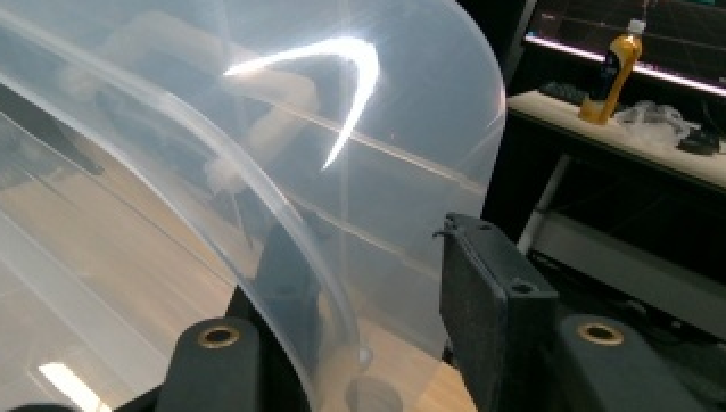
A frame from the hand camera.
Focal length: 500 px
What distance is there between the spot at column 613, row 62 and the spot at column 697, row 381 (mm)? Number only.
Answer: 1121
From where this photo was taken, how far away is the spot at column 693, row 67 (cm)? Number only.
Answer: 134.9
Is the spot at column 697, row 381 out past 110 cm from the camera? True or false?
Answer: True.
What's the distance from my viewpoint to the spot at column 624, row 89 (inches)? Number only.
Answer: 55.9
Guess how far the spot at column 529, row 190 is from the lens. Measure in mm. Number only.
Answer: 1922
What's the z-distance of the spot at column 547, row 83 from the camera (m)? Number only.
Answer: 1.520
